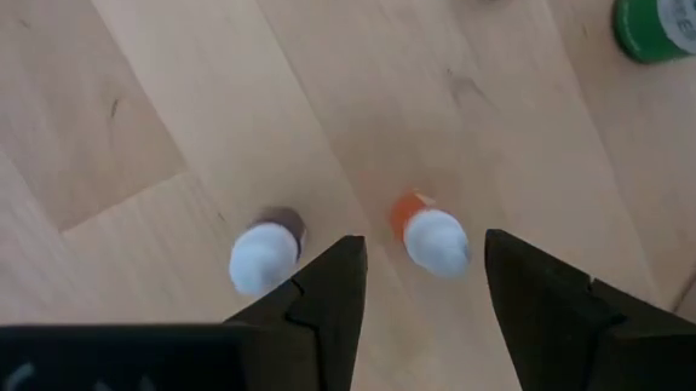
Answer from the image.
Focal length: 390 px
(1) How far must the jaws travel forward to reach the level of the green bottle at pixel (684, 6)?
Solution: About 3.4 centimetres.
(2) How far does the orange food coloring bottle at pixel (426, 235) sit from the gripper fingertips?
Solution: About 0.4 centimetres straight-line.
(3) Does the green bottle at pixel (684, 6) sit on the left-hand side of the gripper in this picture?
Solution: No
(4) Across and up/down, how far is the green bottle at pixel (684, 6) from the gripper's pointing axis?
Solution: Go 7.9 centimetres right and 6.3 centimetres up.
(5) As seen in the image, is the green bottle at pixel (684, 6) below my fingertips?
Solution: No.
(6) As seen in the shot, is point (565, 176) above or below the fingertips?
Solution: In the shot, point (565, 176) is above the fingertips.
